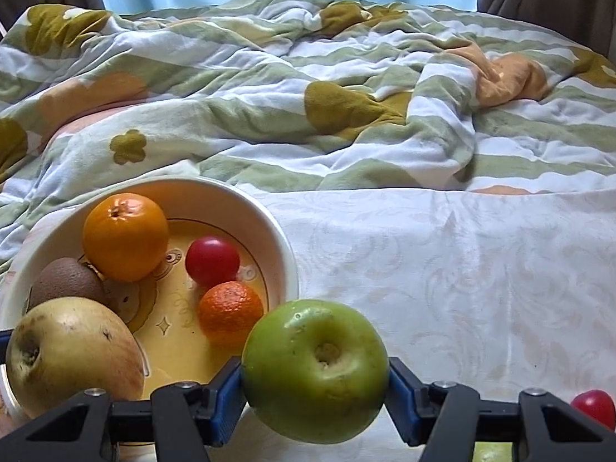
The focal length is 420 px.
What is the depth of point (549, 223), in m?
0.273
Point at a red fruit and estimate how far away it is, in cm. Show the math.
Location: (213, 260)
Endpoints: (186, 269), (238, 252)
Span in the image = sqrt((238 - 186)^2 + (269 - 252)^2) = 55 px
Actual span: about 3.2 cm
Distance from the camera = focal length * actual span / span in the image = 420 * 3.2 / 55 = 24.4 cm
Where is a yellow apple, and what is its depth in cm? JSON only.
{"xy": [76, 356], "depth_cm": 14.9}
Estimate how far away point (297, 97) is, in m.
0.612
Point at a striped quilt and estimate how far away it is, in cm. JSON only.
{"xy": [252, 92], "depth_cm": 64.9}
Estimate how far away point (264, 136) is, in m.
0.625
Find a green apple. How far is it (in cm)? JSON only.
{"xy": [316, 370], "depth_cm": 11.1}
